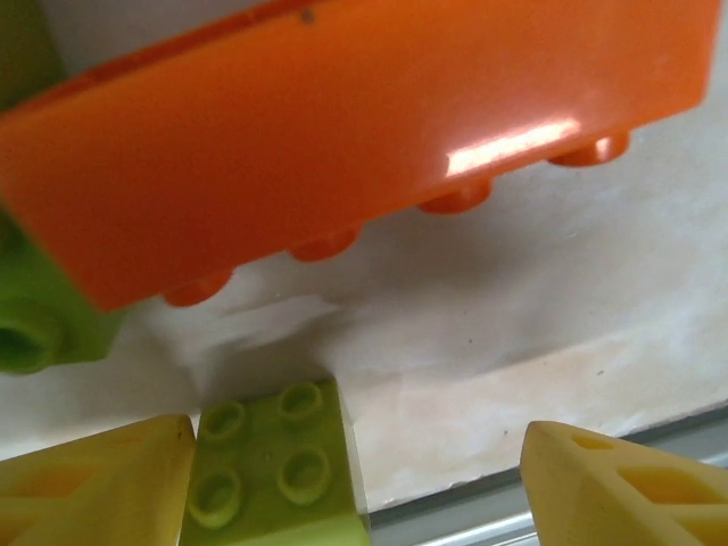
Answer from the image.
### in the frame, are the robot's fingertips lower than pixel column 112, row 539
no

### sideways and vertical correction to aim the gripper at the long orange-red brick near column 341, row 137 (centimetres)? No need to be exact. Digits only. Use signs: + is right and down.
(0, -7)

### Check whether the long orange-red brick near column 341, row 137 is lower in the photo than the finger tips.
no

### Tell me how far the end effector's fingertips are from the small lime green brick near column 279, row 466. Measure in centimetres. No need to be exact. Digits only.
2

